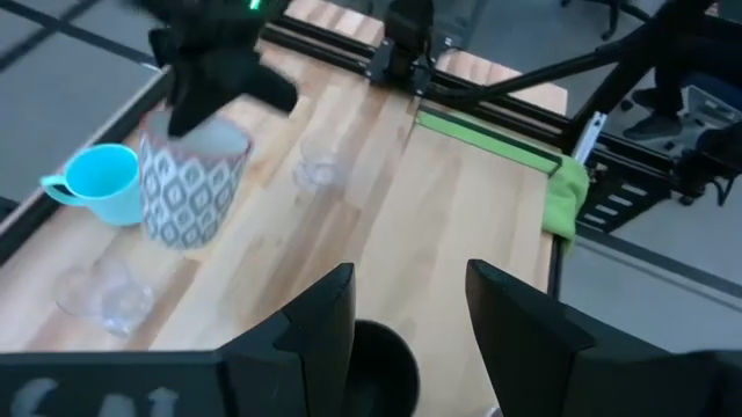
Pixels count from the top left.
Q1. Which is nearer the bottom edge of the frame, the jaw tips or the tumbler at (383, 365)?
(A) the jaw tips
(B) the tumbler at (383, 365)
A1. (B) the tumbler at (383, 365)

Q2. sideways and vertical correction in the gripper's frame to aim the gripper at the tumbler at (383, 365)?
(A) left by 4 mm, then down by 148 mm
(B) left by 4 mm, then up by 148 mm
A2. (A) left by 4 mm, then down by 148 mm

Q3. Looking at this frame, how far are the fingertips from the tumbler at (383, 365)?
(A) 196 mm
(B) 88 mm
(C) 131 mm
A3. (A) 196 mm

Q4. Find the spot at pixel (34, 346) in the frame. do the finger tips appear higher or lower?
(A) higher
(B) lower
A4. (A) higher

